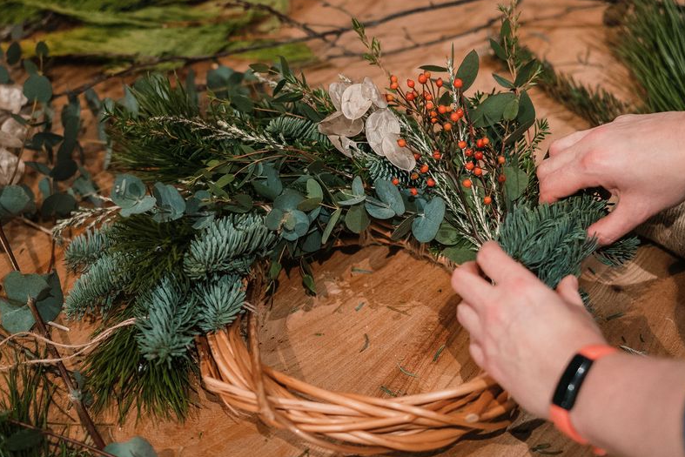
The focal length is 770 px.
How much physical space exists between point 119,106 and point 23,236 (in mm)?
245

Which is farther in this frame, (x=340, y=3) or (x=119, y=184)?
(x=340, y=3)

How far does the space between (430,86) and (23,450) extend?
2.04ft

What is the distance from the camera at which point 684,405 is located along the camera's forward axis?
1.94 ft

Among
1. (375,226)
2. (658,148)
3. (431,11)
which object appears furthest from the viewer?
(431,11)

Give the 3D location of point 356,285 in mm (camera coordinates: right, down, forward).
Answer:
(18, 74, 1024)

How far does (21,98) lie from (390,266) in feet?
2.15

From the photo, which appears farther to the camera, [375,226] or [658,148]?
[375,226]

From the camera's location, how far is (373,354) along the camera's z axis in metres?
0.96

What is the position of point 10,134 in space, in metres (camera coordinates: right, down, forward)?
(-0.51, -0.14, 1.17)

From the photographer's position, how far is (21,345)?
983 millimetres

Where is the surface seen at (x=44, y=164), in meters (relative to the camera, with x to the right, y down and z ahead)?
(-0.44, -0.09, 1.13)

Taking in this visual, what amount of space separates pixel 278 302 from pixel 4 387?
0.35m

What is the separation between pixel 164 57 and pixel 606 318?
2.68 ft

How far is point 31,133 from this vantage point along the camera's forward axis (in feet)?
3.95

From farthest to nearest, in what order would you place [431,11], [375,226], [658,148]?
[431,11] → [375,226] → [658,148]

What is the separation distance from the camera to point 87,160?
1.21 metres

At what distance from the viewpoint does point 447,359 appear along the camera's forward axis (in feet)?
3.10

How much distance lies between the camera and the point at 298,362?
96 centimetres

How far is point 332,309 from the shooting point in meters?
1.00

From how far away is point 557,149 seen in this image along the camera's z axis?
0.92 metres

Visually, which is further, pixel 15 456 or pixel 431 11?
pixel 431 11

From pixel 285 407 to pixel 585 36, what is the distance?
0.85 metres
